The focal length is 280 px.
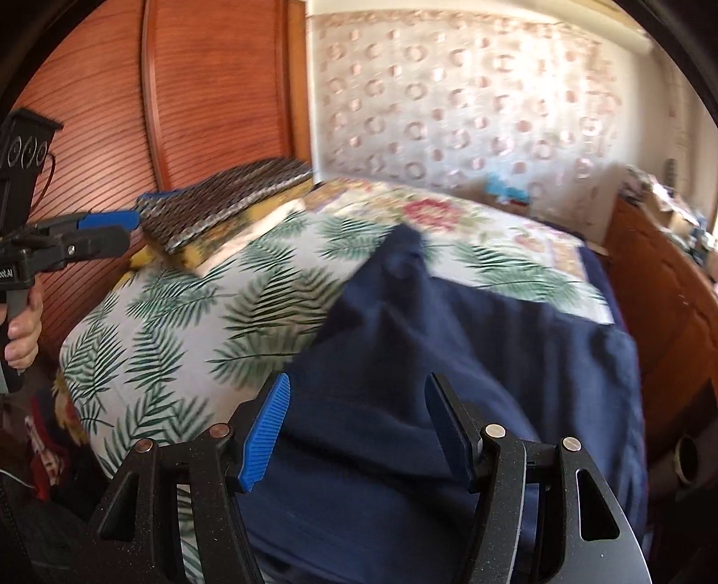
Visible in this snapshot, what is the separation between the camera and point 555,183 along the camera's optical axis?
141.9cm

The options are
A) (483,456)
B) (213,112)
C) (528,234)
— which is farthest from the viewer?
(528,234)

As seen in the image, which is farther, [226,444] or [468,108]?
[468,108]

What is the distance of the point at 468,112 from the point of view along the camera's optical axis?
1434mm

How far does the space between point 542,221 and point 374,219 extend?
1364mm

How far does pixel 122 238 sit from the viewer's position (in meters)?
0.173

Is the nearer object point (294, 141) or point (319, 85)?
point (294, 141)

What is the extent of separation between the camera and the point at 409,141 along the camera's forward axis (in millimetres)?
1748

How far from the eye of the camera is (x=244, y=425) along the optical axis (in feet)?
0.257

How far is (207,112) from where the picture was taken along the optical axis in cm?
72.4

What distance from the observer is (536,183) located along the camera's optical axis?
1497 millimetres

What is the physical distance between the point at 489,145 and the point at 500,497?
6.766ft

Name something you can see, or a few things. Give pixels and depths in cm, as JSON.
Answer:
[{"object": "curtain", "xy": [448, 99], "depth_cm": 142.3}, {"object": "wardrobe", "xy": [215, 90], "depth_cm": 69.9}]

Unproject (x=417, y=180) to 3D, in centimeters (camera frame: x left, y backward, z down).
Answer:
(-45.3, -191.8, -96.0)

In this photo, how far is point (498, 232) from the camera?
106.5 cm

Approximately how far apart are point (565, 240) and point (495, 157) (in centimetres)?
86.7

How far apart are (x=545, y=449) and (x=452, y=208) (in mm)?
1325

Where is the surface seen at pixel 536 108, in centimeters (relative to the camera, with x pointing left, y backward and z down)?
(-116.6, -117.6, -130.0)
